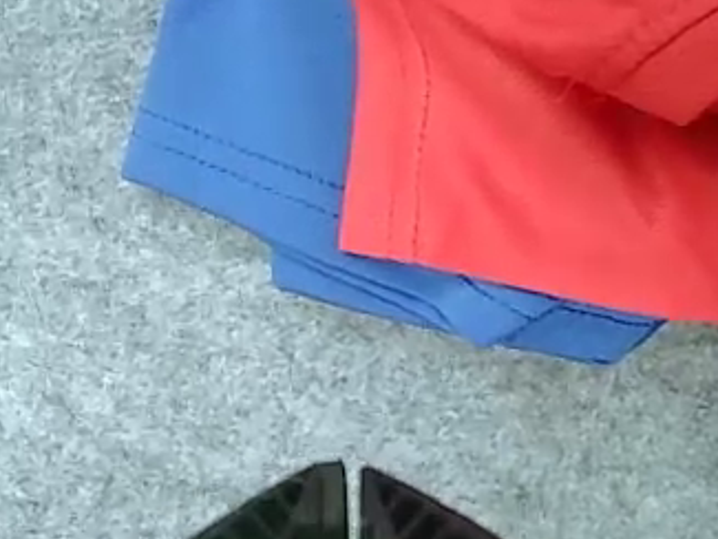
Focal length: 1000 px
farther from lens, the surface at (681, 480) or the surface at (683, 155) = the surface at (681, 480)
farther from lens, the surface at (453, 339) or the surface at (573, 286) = the surface at (453, 339)
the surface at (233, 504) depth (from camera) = 24.9 centimeters
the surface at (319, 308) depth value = 23.5 centimeters
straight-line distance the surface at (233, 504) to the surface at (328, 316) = 5.6 centimeters
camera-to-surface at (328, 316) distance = 23.5 centimeters
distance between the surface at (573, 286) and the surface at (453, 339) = 4.5 centimeters
